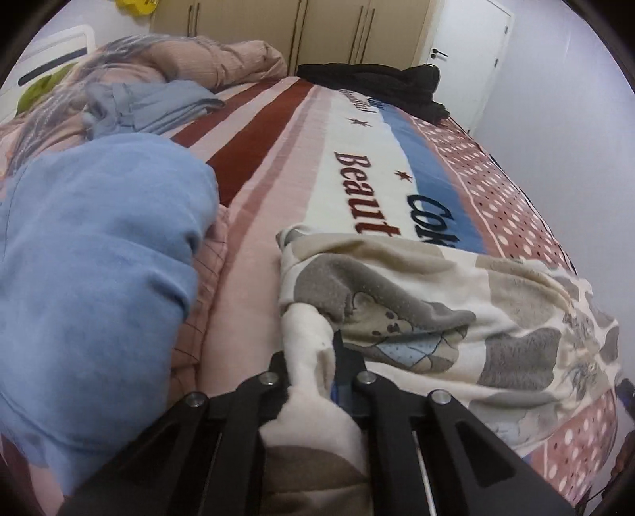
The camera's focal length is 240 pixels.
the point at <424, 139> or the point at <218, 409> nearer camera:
point at <218, 409>
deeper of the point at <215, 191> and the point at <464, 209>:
point at <464, 209>
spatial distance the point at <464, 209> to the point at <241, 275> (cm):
30.6
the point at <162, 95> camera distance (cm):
37.1
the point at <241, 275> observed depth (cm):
17.4
